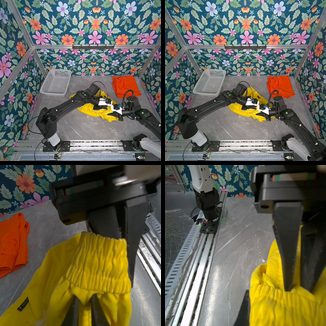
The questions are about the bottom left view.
[INFO] TCP lateral offset to the elastic waistband at (98, 259) (cm; positive means left): -1.1
